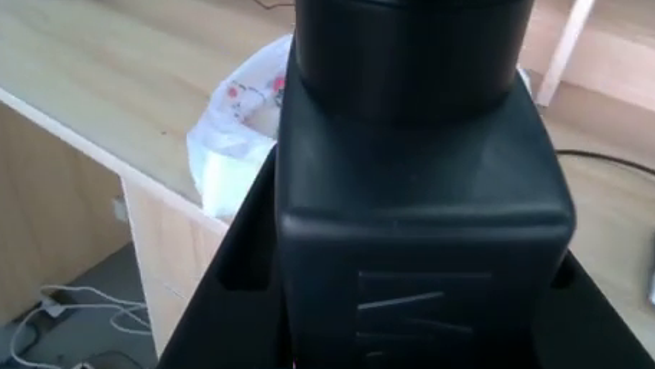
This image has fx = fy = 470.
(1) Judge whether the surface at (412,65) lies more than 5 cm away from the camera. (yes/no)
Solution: yes
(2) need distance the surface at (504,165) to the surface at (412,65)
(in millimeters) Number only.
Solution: 18
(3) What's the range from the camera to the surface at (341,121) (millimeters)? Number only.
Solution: 68
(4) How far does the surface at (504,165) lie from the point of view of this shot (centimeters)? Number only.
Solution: 6.2
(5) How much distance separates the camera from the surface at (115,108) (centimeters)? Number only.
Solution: 43.9
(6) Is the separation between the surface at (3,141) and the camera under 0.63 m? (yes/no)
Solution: no
